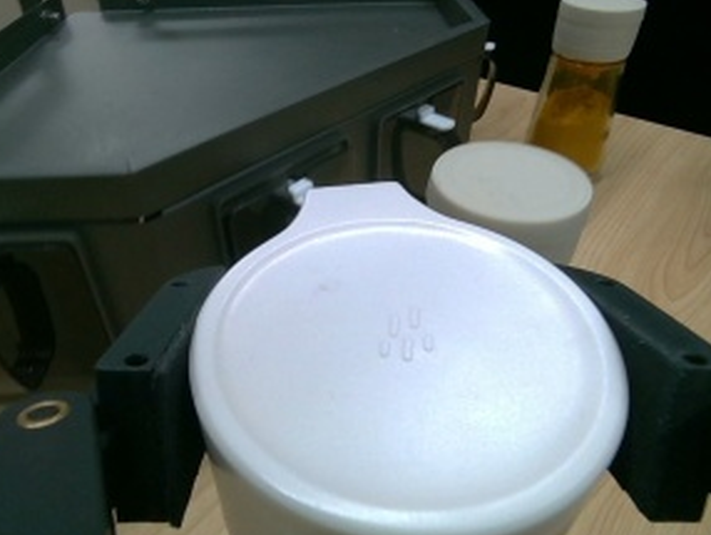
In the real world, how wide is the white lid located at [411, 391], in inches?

Best guess: 2.2 in.

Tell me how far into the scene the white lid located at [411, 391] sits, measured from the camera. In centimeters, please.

I'd estimate 6.8 cm.

